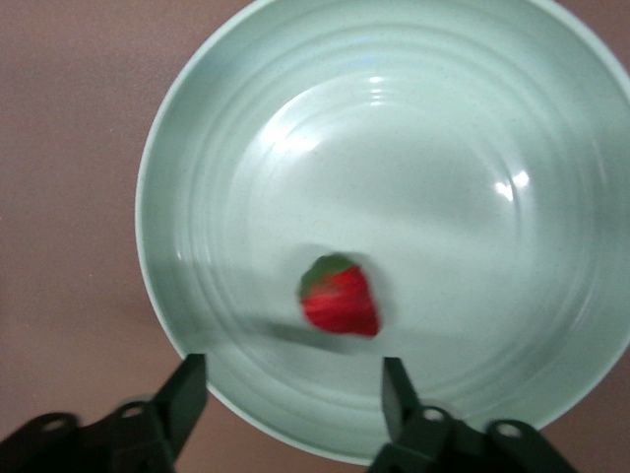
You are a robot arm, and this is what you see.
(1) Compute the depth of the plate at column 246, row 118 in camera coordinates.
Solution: Approximately 0.157 m
